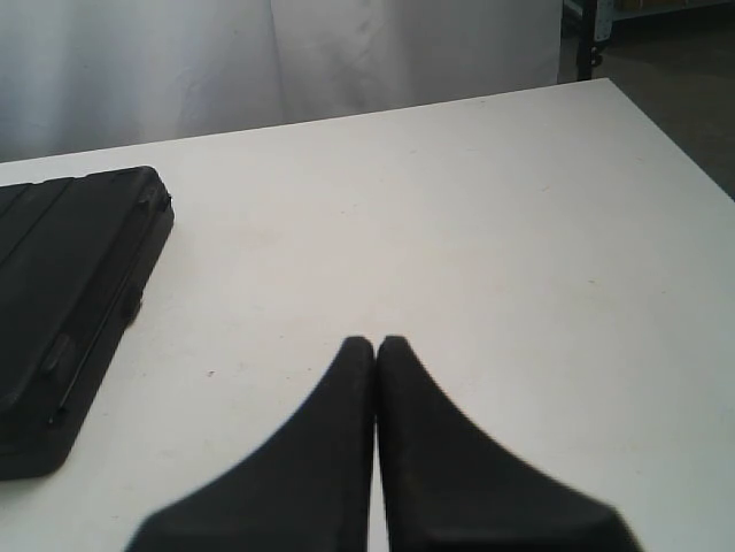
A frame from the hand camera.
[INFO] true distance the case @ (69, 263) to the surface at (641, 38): 268.8 cm
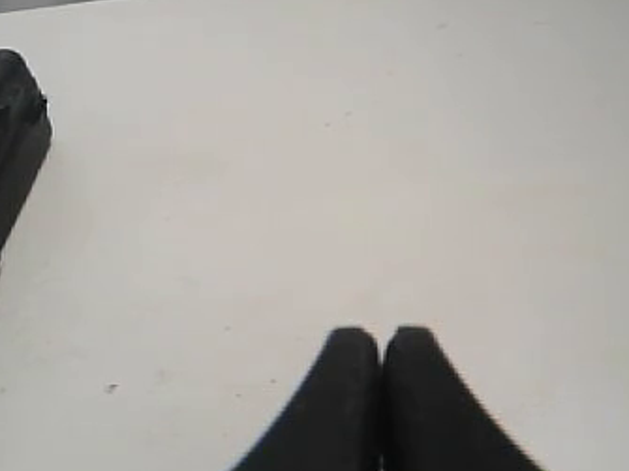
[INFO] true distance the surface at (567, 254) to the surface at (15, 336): 23.6 cm
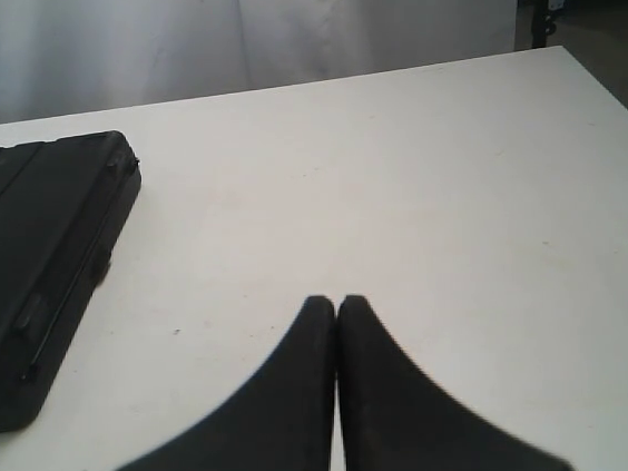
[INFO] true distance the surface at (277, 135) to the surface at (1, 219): 26.5 cm
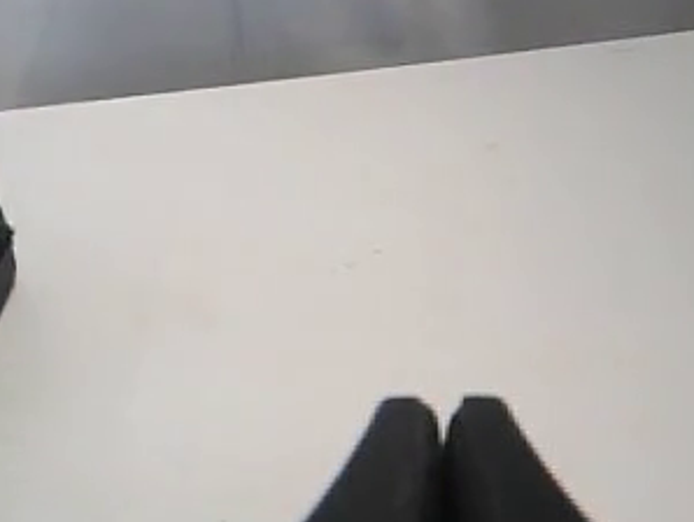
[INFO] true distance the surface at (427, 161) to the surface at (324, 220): 6.9 cm
